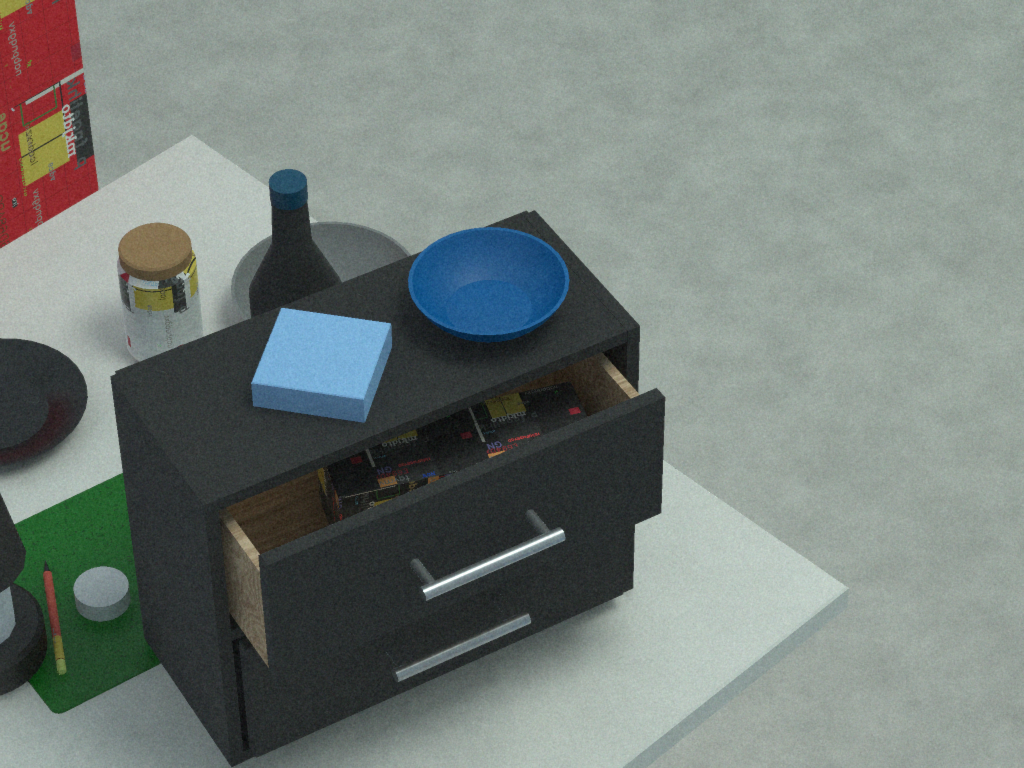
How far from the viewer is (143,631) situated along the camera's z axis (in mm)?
2605

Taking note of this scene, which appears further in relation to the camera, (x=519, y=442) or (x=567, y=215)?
(x=567, y=215)

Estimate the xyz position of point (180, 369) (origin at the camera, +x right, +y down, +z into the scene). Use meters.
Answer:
(-0.246, -0.011, 2.403)

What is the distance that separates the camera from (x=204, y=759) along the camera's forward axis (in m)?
2.512

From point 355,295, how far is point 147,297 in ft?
1.187

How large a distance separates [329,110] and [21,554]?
196.7cm

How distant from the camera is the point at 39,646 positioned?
2.562m

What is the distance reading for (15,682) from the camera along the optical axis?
100.49 inches

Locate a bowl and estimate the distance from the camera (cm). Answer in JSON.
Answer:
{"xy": [488, 283], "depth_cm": 246.3}

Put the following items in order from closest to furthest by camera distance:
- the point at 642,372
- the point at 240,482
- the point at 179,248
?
1. the point at 240,482
2. the point at 179,248
3. the point at 642,372

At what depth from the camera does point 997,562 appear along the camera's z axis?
3.763m

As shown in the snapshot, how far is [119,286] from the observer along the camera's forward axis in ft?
9.163

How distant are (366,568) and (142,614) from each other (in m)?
0.308

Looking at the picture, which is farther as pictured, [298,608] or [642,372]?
[642,372]

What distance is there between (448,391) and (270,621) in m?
0.217

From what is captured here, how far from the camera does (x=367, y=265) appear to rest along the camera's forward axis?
2.899 meters

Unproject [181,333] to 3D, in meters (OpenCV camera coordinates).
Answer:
(-0.286, -0.044, 2.803)

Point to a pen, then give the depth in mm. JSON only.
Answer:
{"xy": [54, 620], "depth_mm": 2605}

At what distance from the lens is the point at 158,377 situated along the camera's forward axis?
239.7 centimetres
